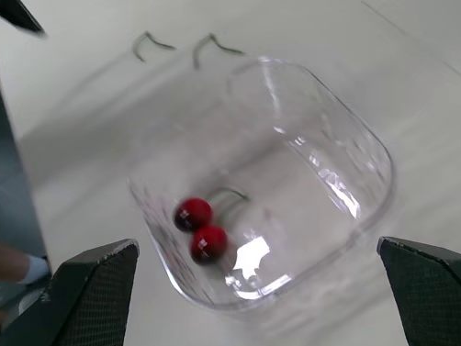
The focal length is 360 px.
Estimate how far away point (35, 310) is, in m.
0.062
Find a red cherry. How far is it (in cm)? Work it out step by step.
Pixel: (208, 240)
Edges: (191, 245), (227, 245)
Size in pixels = 227 - 191 = 36 px
True size ≈ 2.6 cm
Distance from the camera = focal length × true size / size in pixels = 360 × 2.6 / 36 = 26.0 cm
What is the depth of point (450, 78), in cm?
28.8
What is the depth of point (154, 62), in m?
0.391
